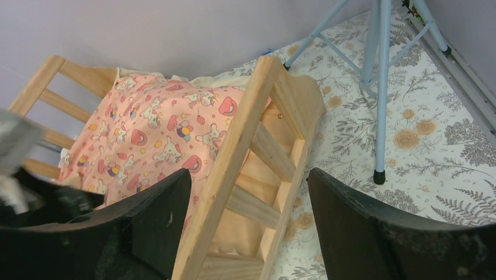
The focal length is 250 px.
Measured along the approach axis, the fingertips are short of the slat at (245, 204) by 5 cm.
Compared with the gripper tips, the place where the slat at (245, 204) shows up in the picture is lower.
